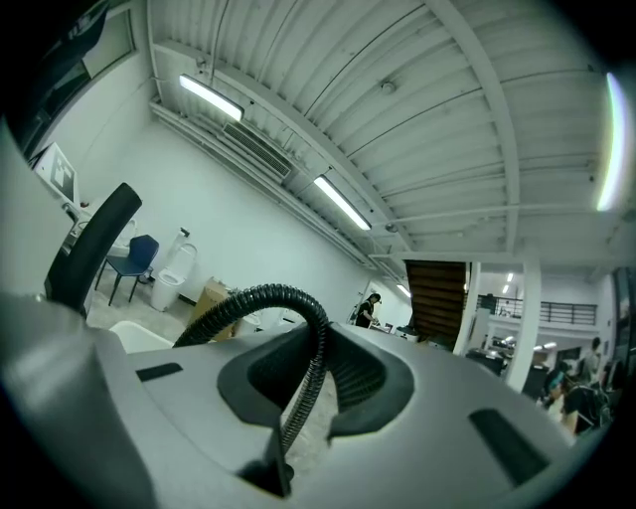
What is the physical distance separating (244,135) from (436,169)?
97.83 inches

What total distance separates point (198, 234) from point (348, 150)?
102.89 inches

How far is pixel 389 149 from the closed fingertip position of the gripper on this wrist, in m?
1.860

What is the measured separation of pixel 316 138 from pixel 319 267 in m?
2.560

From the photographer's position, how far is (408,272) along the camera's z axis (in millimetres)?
3155

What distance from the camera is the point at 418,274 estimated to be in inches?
116.53

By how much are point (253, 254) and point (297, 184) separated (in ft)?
5.142

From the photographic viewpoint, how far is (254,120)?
5.318 ft

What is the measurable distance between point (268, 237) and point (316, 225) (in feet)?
3.177

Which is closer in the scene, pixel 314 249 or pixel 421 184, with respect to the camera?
pixel 421 184

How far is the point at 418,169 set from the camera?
1371mm

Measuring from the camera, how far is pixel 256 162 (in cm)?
210.0

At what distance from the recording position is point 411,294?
3.295 metres

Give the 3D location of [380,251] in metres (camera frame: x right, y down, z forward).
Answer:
(1.419, -0.032, 3.357)

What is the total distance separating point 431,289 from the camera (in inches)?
111.17

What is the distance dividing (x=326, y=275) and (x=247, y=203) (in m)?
2.308

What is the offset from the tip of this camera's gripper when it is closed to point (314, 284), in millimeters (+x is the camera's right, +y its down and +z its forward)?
(-101, 682, 3240)

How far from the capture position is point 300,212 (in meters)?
2.757

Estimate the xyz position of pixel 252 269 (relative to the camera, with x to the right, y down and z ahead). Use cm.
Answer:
(-122.7, 32.4, 263.2)

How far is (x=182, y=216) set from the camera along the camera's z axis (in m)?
1.957

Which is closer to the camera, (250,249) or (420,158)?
(420,158)

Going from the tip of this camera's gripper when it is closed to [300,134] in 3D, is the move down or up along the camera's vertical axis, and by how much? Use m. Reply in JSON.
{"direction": "up", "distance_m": 1.382}

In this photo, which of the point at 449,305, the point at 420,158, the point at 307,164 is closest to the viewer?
the point at 420,158

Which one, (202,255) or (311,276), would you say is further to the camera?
(311,276)

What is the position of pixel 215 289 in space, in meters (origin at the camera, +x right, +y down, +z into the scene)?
(-1.417, 0.509, 1.775)

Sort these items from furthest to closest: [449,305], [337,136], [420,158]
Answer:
1. [449,305]
2. [337,136]
3. [420,158]

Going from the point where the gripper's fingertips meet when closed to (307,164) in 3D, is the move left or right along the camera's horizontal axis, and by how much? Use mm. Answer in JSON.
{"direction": "left", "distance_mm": 172}
